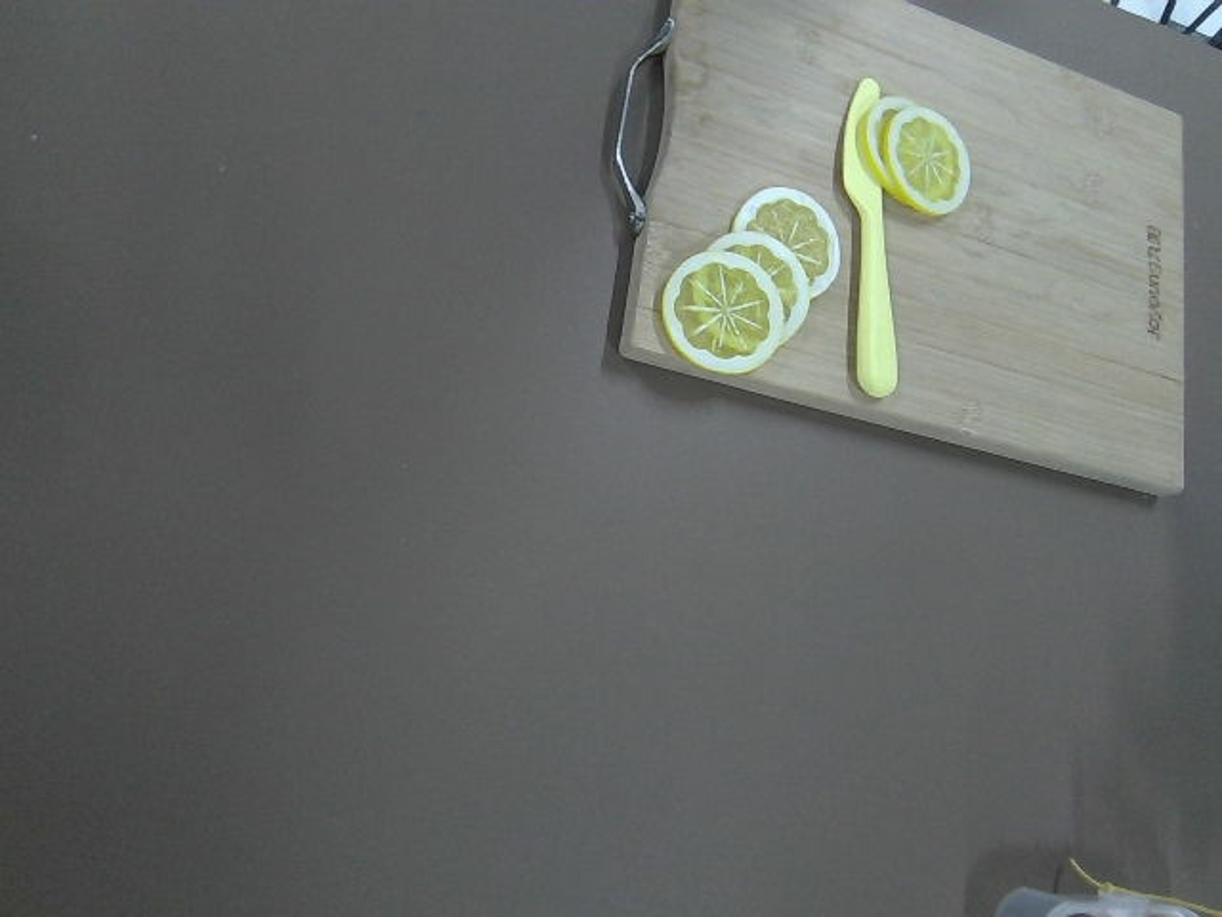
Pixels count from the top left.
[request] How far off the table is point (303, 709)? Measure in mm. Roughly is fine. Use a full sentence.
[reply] Point (303, 709) is 0 millimetres above the table.
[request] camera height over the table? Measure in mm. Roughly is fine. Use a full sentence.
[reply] The camera is 380 millimetres above the table.
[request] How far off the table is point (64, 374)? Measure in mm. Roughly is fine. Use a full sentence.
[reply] Relative to the table, the height of point (64, 374) is 0 millimetres.
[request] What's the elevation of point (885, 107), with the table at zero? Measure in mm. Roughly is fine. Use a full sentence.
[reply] Relative to the table, the height of point (885, 107) is 26 millimetres.
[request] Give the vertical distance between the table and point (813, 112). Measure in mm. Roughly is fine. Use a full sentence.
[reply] Relative to the table, the height of point (813, 112) is 16 millimetres.
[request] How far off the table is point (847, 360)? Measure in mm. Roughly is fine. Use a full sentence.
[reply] Relative to the table, the height of point (847, 360) is 17 millimetres.
